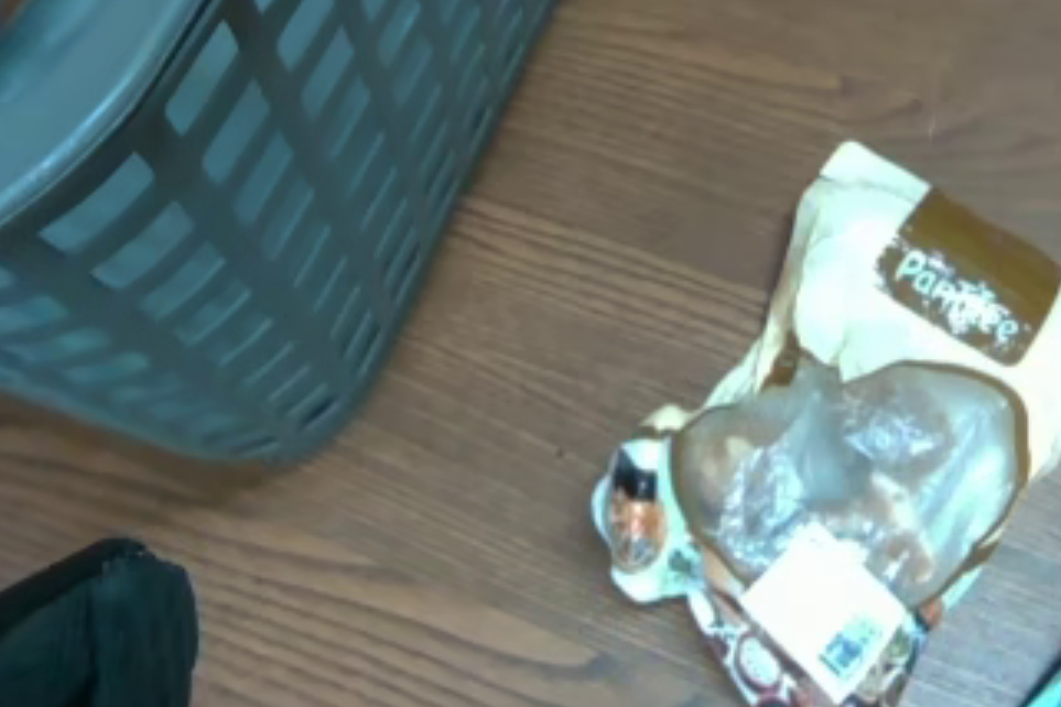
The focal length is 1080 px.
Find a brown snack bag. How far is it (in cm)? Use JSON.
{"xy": [804, 503], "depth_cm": 38.8}
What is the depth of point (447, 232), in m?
0.483
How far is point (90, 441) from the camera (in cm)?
44.2
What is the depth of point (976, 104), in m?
0.514
